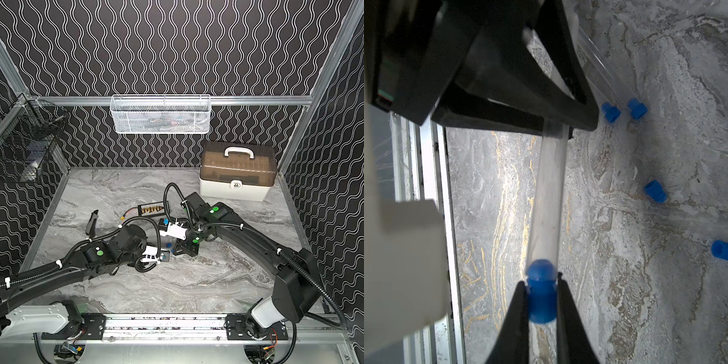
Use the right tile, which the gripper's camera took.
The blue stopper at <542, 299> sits 0.013 m from the gripper's fingertips.
